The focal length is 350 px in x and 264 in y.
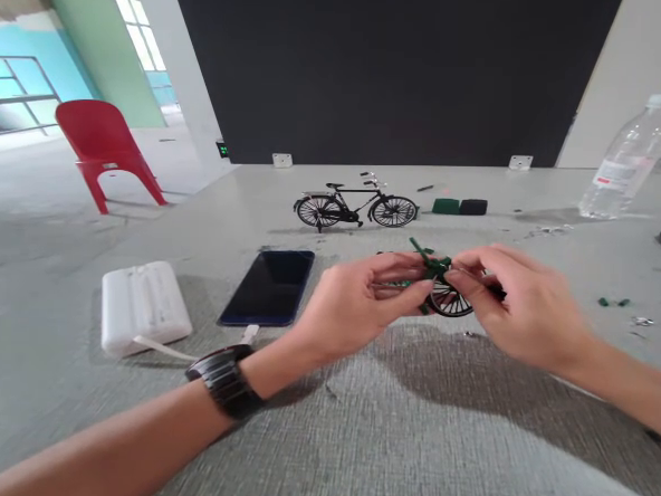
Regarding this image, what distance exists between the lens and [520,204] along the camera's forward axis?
586mm

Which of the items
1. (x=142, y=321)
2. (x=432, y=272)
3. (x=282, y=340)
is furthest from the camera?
(x=142, y=321)

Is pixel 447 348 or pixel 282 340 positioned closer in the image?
pixel 282 340

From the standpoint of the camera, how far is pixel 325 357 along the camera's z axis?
23.6 cm

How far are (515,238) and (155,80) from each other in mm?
6936

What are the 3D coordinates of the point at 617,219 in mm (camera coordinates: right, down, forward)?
(465, -61, 517)

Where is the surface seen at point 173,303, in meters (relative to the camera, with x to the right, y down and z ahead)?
(-0.151, 0.072, 0.355)

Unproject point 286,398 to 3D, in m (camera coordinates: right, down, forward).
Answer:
(-0.032, 0.157, 0.277)

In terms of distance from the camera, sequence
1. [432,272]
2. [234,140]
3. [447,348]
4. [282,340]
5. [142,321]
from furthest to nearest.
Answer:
1. [234,140]
2. [142,321]
3. [447,348]
4. [432,272]
5. [282,340]

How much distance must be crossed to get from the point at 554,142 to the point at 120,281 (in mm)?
879

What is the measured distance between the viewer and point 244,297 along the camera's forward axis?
0.39 meters

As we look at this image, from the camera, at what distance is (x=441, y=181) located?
723 mm

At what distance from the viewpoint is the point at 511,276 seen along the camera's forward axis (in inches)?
9.11

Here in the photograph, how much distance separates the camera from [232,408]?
0.23m

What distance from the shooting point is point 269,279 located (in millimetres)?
416

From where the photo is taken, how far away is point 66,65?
4.63 metres

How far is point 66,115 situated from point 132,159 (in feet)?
1.41

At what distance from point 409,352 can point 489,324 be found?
96 millimetres

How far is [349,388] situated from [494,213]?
0.44 meters

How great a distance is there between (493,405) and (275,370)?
0.17 meters

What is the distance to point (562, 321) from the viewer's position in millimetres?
216

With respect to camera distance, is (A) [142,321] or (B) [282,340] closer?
(B) [282,340]
